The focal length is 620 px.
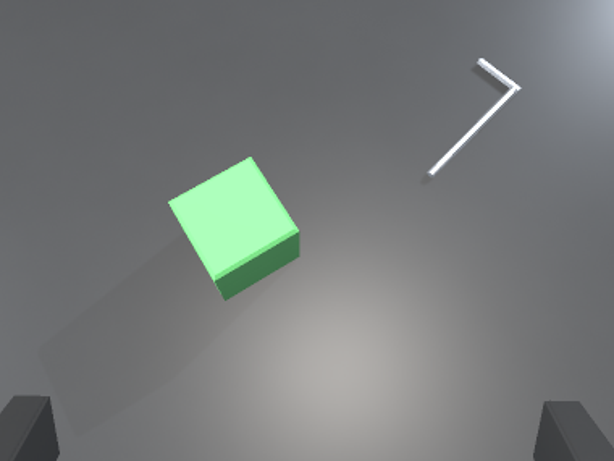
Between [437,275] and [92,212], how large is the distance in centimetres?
12.7

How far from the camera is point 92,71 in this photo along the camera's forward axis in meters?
0.248

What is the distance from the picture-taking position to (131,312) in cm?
21.7

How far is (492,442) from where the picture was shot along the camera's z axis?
0.204 meters

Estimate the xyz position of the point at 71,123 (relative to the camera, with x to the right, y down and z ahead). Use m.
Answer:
(-0.091, -0.041, 0.240)

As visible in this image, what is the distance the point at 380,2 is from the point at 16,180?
16.2cm

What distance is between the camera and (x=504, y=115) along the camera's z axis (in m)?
0.242

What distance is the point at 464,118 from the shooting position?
0.792 ft

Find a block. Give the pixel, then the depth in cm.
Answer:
(238, 227), 19.5 cm

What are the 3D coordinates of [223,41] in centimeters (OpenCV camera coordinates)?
(-3.4, -7.8, 25.3)

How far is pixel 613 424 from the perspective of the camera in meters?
0.205

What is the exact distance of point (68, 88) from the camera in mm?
245

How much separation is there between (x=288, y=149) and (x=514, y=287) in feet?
0.317

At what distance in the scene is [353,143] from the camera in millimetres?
238

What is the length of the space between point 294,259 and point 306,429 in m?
0.057

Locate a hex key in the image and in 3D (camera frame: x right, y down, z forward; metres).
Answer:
[482,120], at (0.068, -0.043, 0.238)
